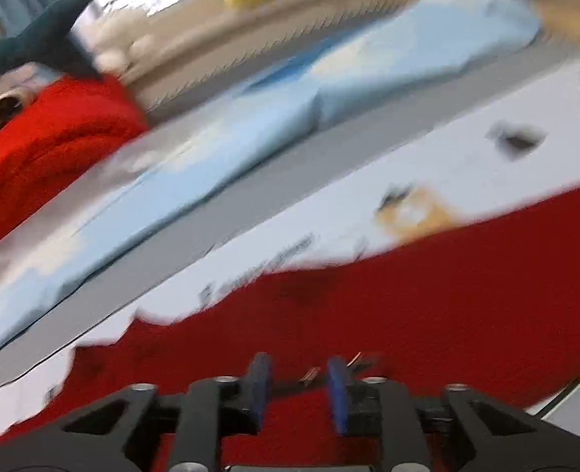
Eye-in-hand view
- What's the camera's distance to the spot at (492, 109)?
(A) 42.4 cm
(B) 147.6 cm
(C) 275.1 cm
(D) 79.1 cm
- (A)
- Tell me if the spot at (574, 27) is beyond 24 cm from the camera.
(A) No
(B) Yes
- (B)
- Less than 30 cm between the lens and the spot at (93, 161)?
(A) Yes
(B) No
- (B)
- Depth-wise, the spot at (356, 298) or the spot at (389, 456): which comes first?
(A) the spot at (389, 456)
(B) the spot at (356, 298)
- (A)
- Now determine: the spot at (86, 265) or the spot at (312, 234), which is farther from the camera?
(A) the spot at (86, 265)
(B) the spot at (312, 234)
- (A)
